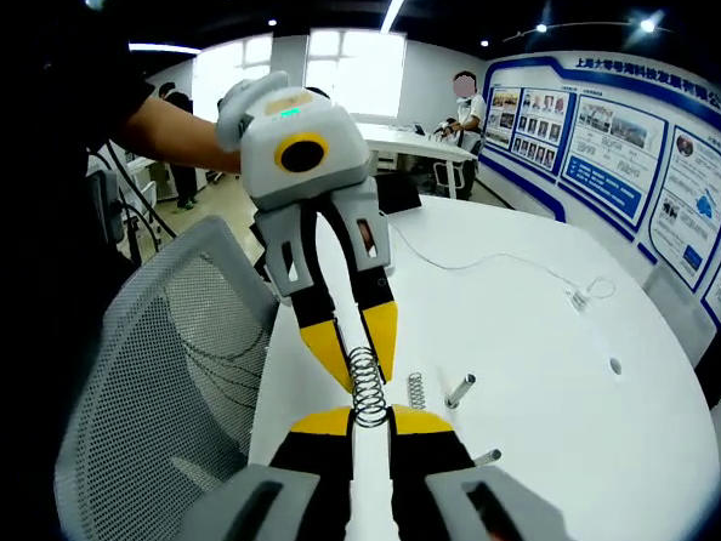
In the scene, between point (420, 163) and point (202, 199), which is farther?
point (202, 199)

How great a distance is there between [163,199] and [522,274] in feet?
13.850

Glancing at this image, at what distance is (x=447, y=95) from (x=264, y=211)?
16.047ft

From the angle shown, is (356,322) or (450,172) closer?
(356,322)

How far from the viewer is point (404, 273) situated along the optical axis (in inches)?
17.94

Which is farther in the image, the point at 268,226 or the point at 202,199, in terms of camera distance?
the point at 202,199

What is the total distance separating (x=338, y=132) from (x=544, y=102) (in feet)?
11.830

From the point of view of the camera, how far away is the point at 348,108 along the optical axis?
3.895 m

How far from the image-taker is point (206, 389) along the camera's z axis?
0.781ft

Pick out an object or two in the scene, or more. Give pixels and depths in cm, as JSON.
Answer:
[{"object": "short spring", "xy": [415, 391], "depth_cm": 26.6}]

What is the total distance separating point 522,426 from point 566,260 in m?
0.586

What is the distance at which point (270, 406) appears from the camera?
0.241 metres

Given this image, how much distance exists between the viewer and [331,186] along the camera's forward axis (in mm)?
148

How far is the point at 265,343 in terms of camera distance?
13.87 inches

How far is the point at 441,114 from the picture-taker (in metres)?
3.812

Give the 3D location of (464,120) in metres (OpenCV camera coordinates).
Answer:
(1.118, -1.691, 2.323)

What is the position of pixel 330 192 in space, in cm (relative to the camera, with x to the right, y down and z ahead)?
(-1.9, -5.0, 15.6)

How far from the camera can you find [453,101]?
3633mm
